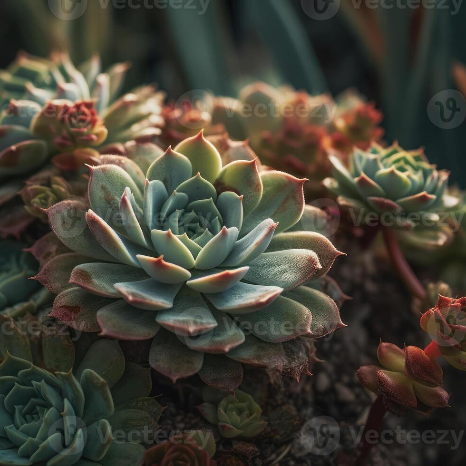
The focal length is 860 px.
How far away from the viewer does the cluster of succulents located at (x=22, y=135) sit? 40.3 centimetres
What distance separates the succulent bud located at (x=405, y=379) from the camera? 34.9 centimetres
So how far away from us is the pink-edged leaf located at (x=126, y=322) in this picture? 34.0 centimetres
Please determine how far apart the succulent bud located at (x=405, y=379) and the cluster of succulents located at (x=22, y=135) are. 20.3 centimetres
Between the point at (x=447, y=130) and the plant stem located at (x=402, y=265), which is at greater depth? the point at (x=447, y=130)
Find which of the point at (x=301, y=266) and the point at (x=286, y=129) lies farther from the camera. the point at (x=286, y=129)
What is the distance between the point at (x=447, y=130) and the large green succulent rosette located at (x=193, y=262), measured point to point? 27.6 centimetres
